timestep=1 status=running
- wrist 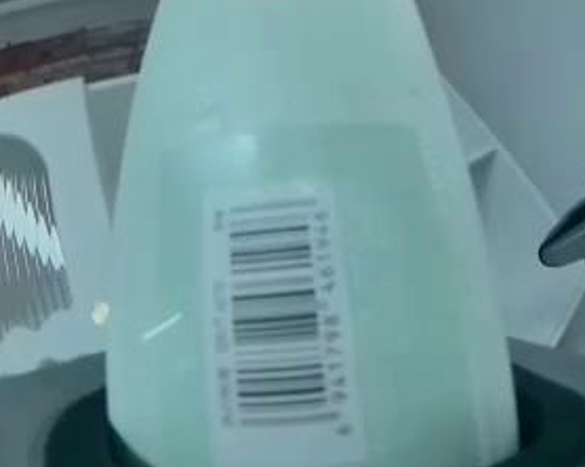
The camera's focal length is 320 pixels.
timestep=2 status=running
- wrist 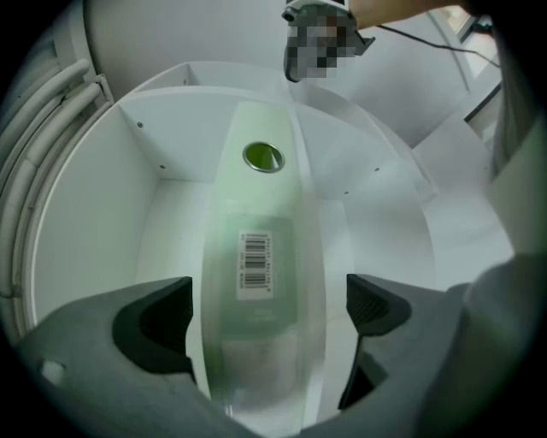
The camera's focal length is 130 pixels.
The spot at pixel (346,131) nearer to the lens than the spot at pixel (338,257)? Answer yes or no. Yes
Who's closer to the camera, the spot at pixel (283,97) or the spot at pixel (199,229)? The spot at pixel (283,97)
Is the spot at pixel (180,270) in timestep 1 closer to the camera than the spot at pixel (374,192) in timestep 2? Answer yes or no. Yes
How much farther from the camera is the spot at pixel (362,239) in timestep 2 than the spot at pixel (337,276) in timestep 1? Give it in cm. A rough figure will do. 29 cm
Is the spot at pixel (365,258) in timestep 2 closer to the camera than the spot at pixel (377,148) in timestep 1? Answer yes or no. No
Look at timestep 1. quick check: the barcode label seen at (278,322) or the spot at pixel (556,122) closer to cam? The barcode label seen at (278,322)
